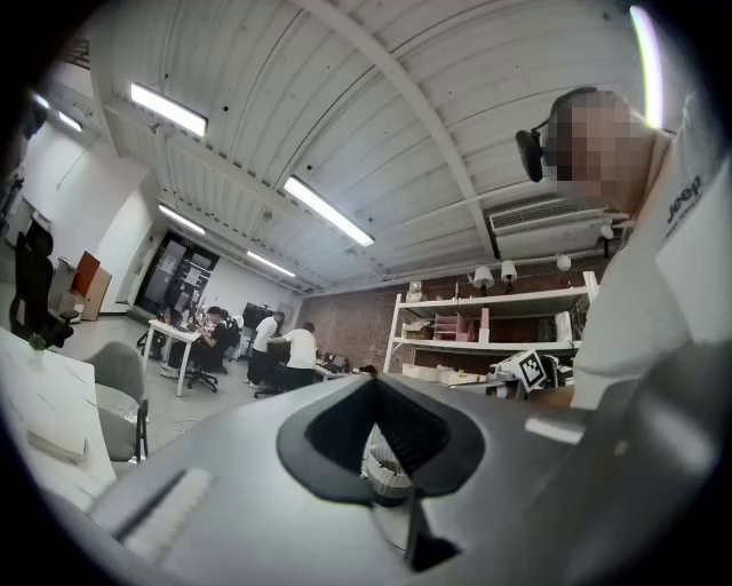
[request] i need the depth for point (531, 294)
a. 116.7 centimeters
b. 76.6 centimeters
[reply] a
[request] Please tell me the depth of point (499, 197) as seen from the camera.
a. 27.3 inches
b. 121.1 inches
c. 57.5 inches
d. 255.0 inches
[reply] c
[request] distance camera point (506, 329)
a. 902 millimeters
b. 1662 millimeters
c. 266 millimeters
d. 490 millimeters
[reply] b
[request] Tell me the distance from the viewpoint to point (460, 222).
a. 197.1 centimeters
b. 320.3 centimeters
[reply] a
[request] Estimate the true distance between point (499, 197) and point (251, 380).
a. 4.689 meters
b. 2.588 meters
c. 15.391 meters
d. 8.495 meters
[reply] a
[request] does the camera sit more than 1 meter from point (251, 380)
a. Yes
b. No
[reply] a
